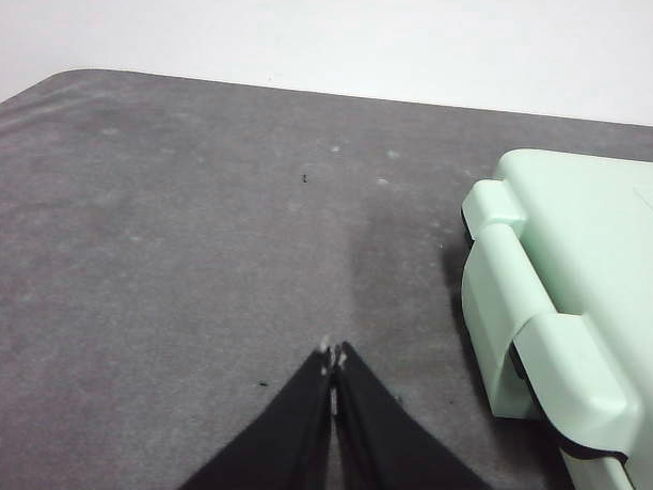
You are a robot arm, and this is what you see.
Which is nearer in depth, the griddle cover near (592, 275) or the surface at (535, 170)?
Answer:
The griddle cover near (592, 275)
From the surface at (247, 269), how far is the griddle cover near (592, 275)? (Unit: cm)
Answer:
21.1 centimetres
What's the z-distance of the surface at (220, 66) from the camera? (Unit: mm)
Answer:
673 millimetres
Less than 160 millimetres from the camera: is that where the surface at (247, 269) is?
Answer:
Nope
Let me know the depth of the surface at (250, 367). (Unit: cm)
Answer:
26.5 centimetres
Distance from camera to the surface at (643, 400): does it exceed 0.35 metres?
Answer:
Nope
